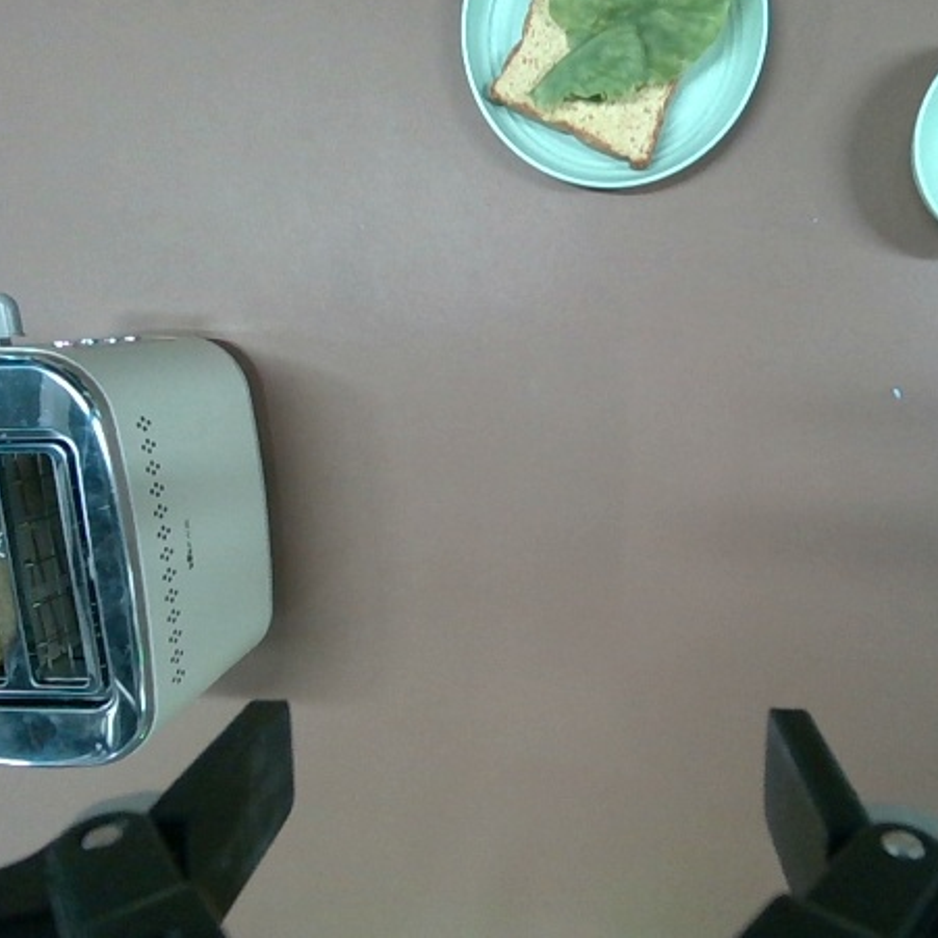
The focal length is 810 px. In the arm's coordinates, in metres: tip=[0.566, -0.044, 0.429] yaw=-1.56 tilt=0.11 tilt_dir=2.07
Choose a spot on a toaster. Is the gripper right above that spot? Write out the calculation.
Toaster: pixel (86, 543)
Where the gripper would land: (623, 450)
Gap right in the picture ≈ -0.294 m
Gap up in the picture ≈ -0.026 m
Picture right, in the arm's axes = (cos(yaw), sin(yaw)) = (cos(-1.56), sin(-1.56)) = (0.011, -1.000)
Picture up, in the arm's axes = (-sin(yaw), cos(yaw)) = (1.000, 0.011)
Move = gap right × picture right + gap up × picture up = -0.294 × (0.011, -1.000) + (-0.026) × (1.000, 0.011) = (-0.029, 0.294) m
New position = tip + move = (0.566, -0.044) + (-0.029, 0.294) = (0.537, 0.250) m
Distance to move = √((-0.029)² + 0.294²) = 0.295 m
Lined up (within 0.02 m)? 0.295 ≥ 0.02, so no
